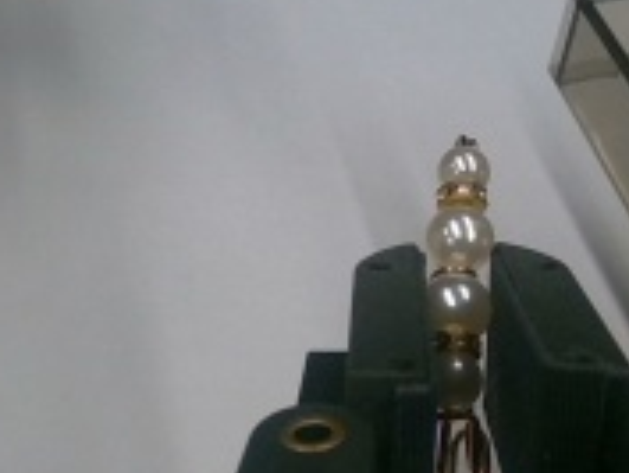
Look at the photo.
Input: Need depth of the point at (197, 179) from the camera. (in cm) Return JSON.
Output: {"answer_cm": 27.2}
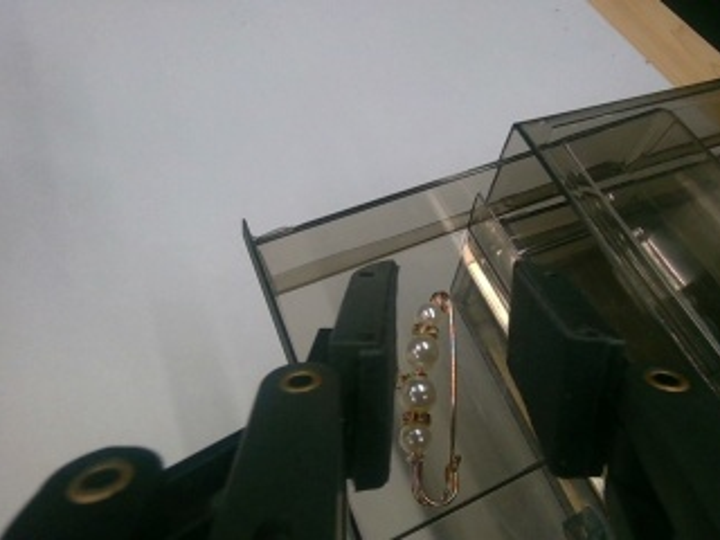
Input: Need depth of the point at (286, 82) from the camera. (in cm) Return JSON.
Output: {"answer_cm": 29.4}
